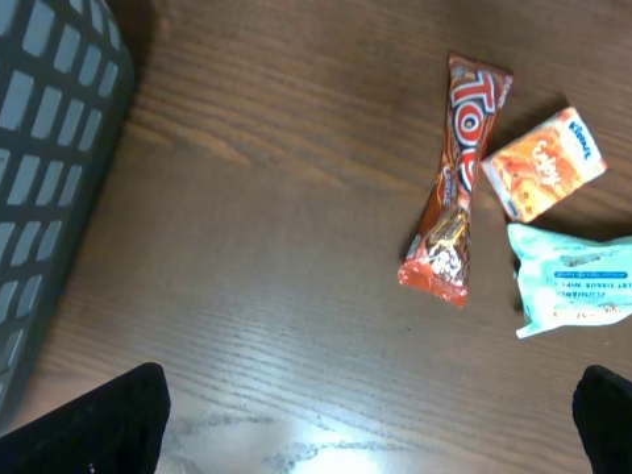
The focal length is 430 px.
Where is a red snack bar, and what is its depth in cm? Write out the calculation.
Pixel: (435, 267)
Edges: (430, 292), (485, 64)
Span in the image = sqrt((485 - 430)**2 + (292 - 64)**2) = 235 px
Physical span ~ 16.9 cm
Depth = focal length * physical span / span in the image = 430 * 16.9 / 235 = 30.9 cm
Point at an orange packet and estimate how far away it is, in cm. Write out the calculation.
Pixel: (540, 169)
Edges: (498, 195), (591, 137)
Span in the image = sqrt((591 - 498)**2 + (195 - 137)**2) = 110 px
Physical span ~ 7.7 cm
Depth = focal length * physical span / span in the image = 430 * 7.7 / 110 = 30.1 cm
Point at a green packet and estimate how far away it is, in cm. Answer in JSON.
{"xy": [590, 281], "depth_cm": 28.7}
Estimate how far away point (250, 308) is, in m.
0.32
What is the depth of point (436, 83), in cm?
32.3
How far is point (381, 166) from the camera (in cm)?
32.2
